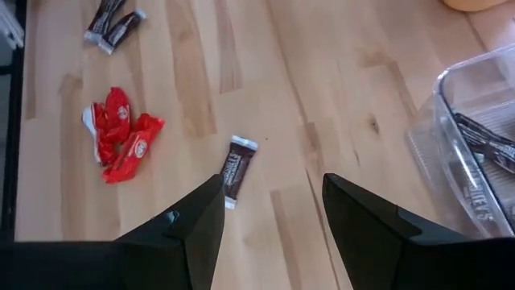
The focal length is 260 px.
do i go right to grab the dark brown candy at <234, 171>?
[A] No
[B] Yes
A
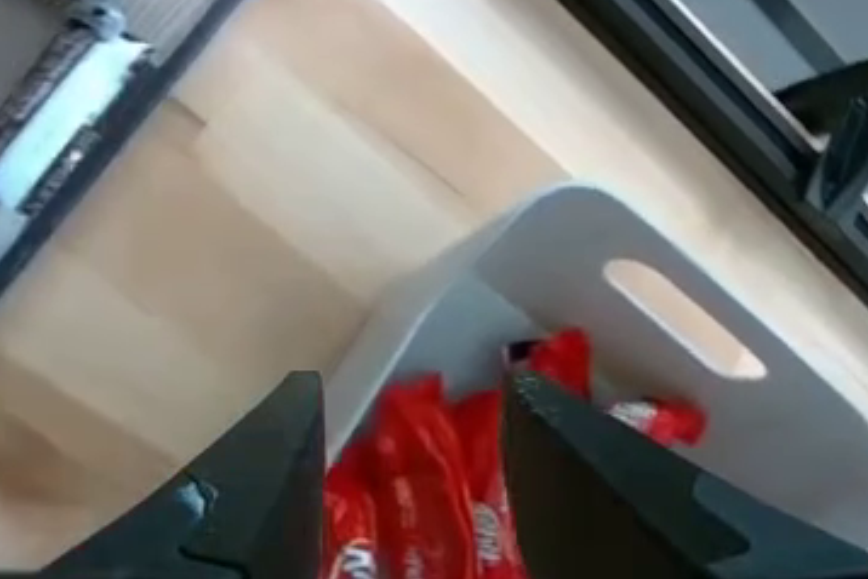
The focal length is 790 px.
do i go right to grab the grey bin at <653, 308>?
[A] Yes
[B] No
A
